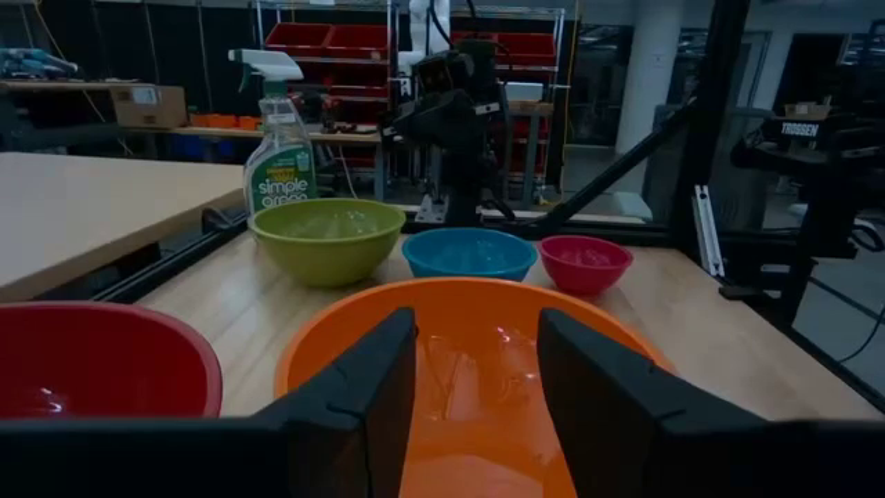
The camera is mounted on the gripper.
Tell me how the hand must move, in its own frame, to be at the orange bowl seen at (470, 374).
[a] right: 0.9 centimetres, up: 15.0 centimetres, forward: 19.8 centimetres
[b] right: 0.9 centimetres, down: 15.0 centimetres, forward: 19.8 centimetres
b
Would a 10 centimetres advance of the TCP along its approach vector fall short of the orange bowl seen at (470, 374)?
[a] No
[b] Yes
b
